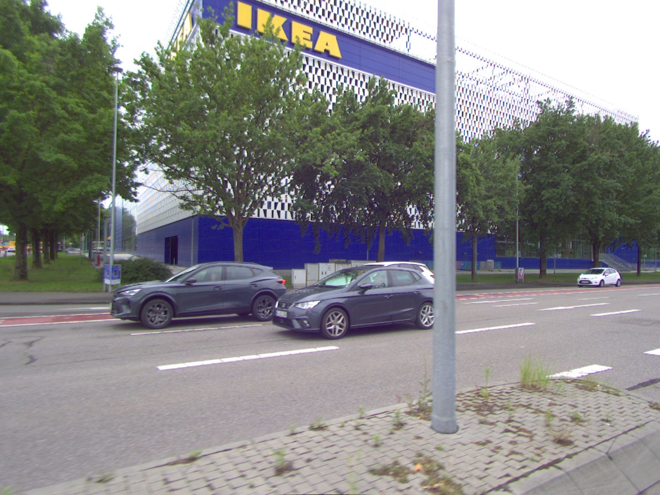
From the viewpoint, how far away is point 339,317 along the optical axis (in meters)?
8.19

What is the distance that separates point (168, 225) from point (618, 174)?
4543 centimetres

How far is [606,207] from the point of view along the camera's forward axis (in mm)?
36048

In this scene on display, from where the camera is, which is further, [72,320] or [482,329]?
[72,320]

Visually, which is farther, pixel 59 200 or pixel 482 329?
pixel 59 200

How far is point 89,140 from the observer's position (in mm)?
20090

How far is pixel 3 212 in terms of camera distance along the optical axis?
20399mm

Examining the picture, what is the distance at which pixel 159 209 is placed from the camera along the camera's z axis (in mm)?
50473

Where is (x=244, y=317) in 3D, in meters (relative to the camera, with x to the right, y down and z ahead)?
(-2.26, 1.77, 10.75)

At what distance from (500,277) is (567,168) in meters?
10.9

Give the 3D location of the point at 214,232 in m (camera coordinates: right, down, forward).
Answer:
(-10.29, -1.31, 36.09)

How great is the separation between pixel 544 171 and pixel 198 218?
30539 millimetres

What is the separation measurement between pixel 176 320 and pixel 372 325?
478cm

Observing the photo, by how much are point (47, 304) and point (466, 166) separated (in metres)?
23.0

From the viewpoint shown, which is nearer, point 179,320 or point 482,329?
point 482,329

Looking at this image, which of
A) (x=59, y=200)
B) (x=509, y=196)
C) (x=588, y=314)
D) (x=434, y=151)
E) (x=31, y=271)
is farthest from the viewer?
(x=509, y=196)

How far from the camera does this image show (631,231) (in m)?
44.5

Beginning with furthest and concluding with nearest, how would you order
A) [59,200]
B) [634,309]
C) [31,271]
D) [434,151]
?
[31,271]
[59,200]
[634,309]
[434,151]

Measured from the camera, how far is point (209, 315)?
1107 centimetres

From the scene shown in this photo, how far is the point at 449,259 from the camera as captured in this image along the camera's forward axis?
3.07m

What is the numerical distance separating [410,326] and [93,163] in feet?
59.8

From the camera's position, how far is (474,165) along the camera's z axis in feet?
102

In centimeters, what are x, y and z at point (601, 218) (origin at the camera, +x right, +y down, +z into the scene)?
(2360, -245, 3550)
